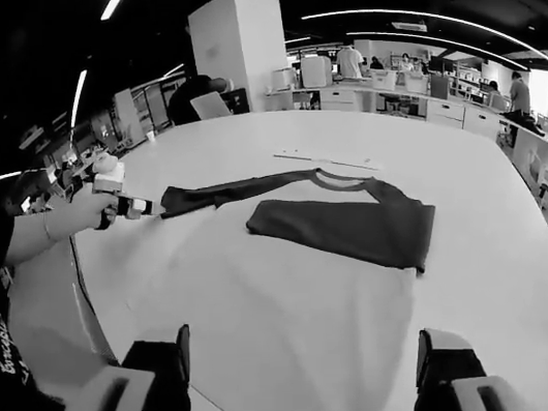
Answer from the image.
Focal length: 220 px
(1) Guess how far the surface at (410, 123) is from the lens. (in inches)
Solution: 28.5
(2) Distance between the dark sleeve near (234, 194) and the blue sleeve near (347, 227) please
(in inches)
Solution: 9.4
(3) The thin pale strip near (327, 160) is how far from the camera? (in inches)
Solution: 20.4
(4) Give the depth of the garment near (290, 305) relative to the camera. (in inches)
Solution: 8.9
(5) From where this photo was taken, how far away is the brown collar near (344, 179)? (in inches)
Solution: 16.6
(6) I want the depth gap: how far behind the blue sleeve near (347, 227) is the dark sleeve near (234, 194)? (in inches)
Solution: 5.3
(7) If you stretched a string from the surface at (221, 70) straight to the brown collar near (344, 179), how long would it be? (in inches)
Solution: 117.9
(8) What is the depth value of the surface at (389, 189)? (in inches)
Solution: 14.2
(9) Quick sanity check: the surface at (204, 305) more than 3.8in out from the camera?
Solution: Yes.
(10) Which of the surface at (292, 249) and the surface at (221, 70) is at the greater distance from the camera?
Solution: surface at (221, 70)
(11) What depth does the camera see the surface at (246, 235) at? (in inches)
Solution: 13.4
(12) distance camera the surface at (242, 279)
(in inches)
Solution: 10.6
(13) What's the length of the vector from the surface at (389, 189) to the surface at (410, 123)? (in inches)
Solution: 23.1
